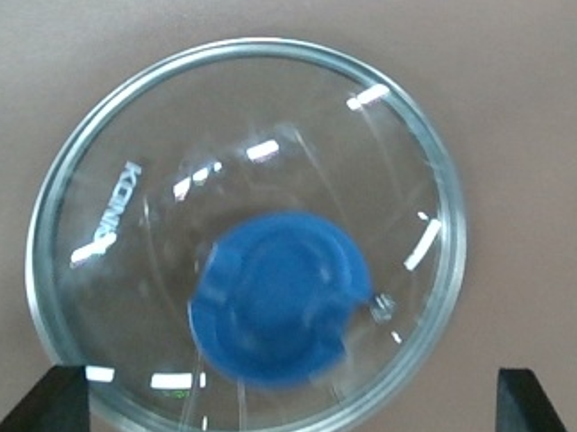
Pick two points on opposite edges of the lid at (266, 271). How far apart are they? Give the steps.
True size ≈ 17.4 cm
Opposite edges: (120, 89), (376, 408)
Size in pixels = √((376 − 120)² + (408 − 89)²) = 409 px
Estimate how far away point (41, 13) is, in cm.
25.4
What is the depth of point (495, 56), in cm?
29.7
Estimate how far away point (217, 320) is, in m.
0.23
